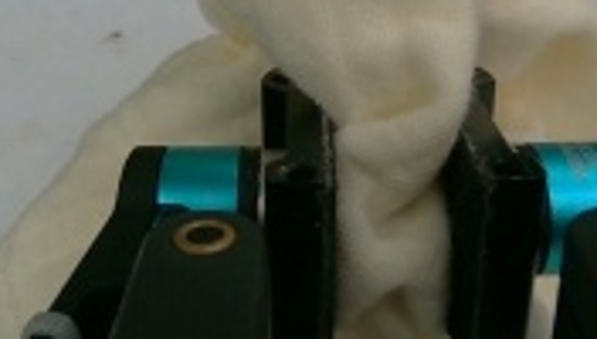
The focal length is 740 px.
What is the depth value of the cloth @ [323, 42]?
9 cm or so.
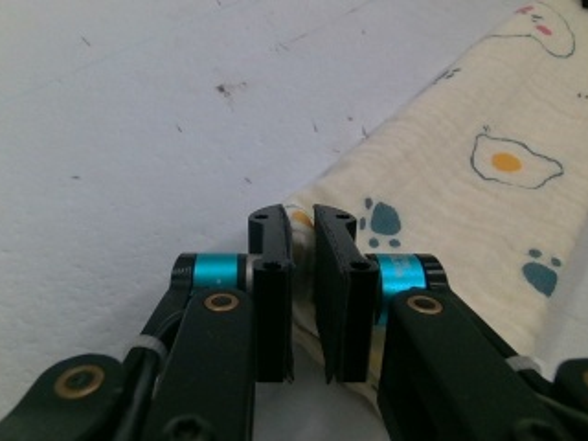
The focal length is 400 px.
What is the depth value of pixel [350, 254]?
8 cm or so.
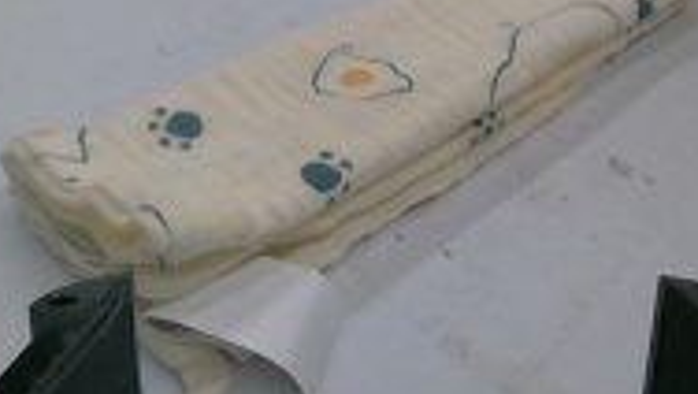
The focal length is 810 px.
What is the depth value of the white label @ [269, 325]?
19 cm or so.
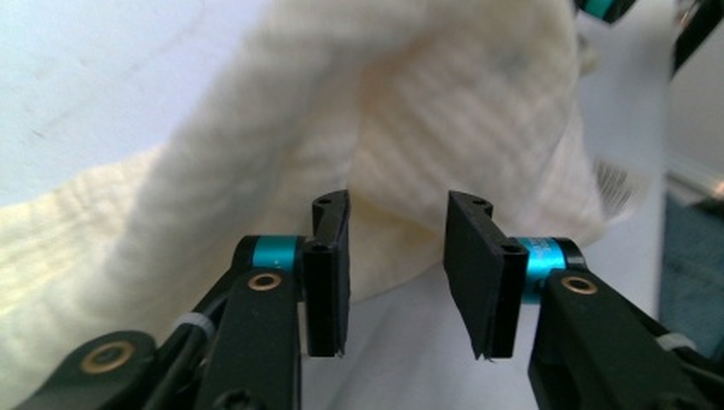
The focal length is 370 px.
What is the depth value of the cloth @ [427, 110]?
15 cm or so.
